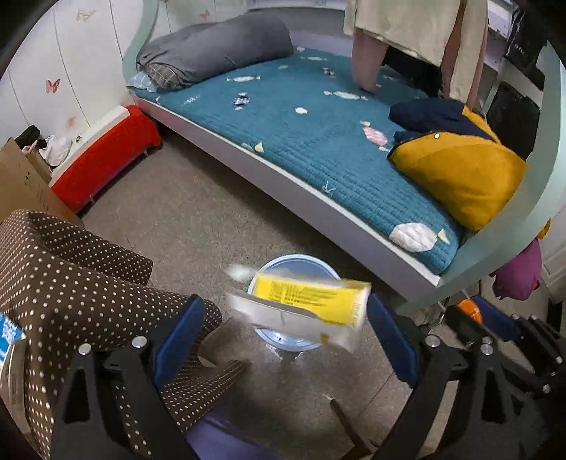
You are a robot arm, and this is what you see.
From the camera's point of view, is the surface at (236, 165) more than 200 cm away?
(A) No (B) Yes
A

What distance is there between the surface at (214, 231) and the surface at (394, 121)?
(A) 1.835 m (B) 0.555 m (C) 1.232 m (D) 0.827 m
D

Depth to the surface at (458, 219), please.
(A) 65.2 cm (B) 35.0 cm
B

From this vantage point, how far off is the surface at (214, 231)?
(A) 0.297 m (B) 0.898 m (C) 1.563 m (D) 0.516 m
B

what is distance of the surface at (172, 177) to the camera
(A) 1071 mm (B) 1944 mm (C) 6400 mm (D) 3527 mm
A

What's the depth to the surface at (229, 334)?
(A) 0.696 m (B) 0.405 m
A

